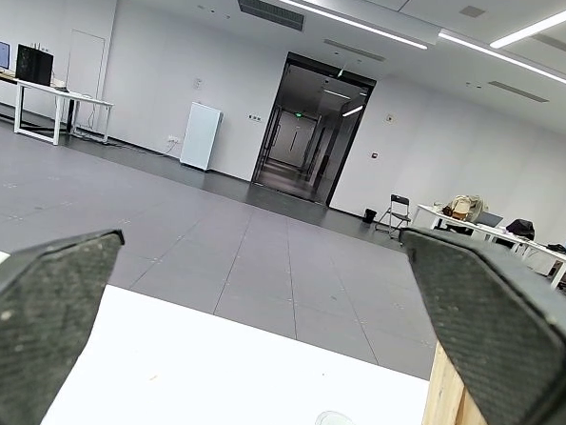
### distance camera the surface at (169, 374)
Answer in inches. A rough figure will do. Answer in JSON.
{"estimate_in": 12}

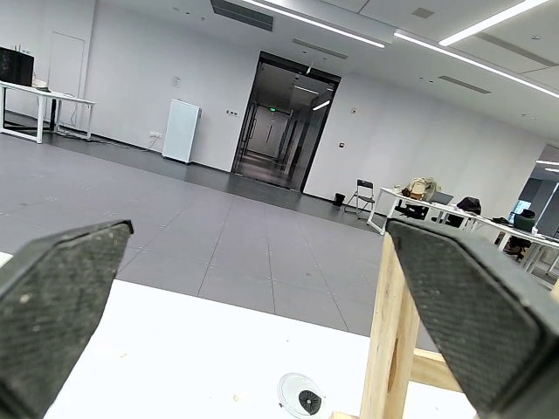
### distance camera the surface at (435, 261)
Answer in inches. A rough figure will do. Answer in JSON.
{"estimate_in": 3}

